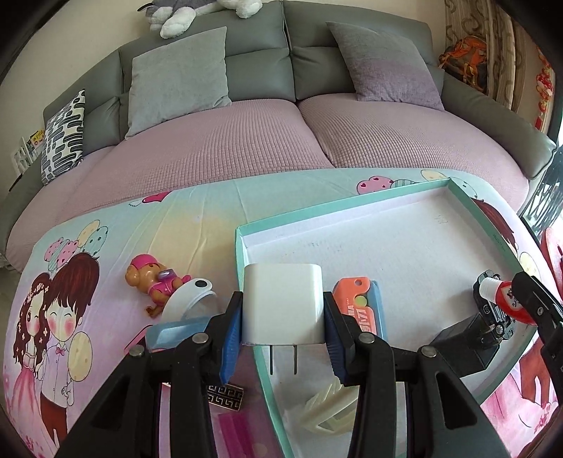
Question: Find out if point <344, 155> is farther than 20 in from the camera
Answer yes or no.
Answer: no

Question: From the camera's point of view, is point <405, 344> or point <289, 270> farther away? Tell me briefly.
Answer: Looks like point <405, 344>.

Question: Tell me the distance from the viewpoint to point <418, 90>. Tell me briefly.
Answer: About 20.2 in from the camera.

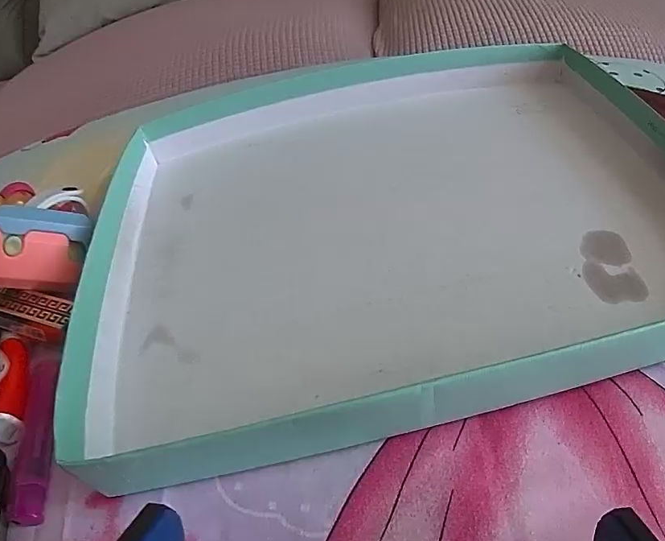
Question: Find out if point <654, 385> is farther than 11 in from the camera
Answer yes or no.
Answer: no

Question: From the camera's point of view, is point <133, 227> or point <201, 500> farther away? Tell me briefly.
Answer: Looks like point <133, 227>.

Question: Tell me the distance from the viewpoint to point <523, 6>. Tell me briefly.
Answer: About 17.7 in from the camera.

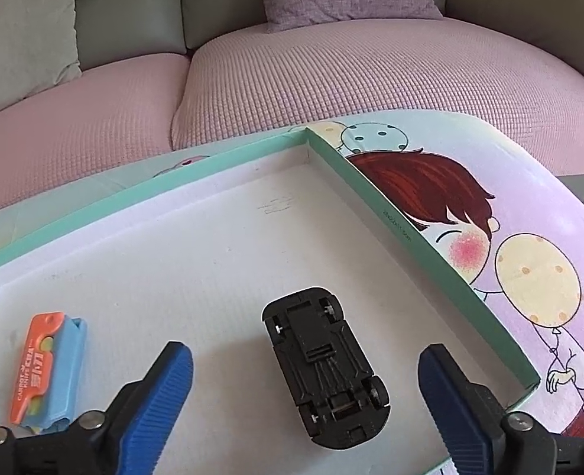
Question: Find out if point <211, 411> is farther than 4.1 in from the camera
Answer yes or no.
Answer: yes

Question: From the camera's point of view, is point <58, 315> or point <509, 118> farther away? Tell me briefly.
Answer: Looks like point <509, 118>.

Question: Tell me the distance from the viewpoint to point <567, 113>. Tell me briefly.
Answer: About 17.1 in from the camera.

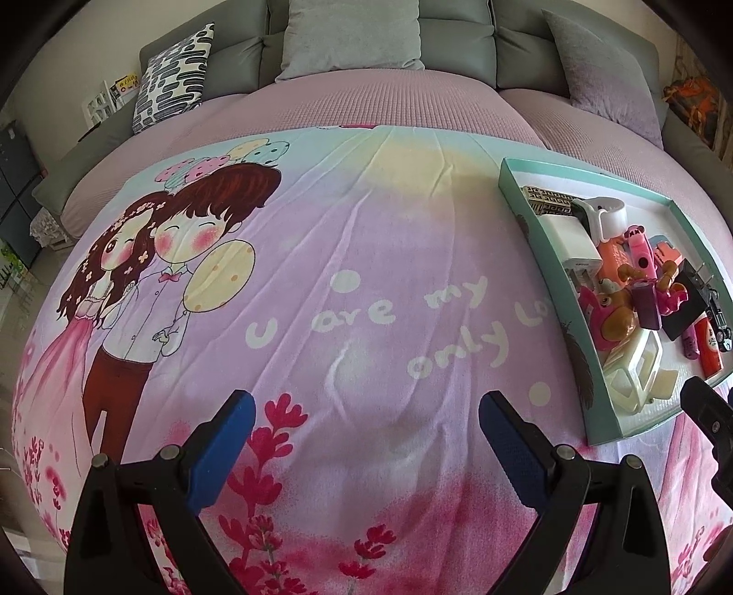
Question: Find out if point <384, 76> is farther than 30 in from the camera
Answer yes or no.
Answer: no

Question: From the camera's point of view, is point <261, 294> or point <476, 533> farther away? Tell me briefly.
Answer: Looks like point <261, 294>.

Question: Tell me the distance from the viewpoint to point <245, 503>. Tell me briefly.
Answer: About 4.3 in from the camera.

